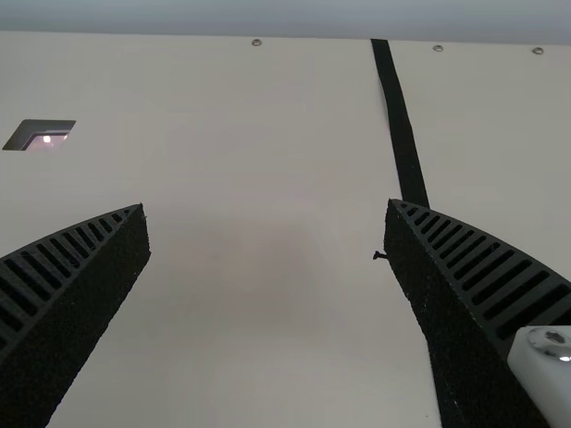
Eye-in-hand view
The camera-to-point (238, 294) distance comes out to 29 cm.
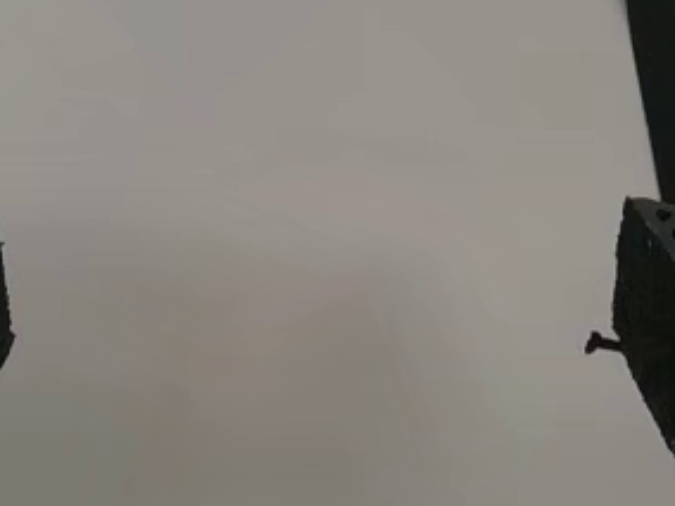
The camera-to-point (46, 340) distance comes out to 32 cm.
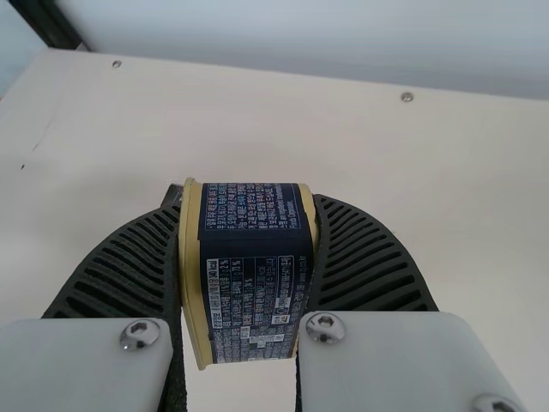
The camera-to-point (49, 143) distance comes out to 49 cm.
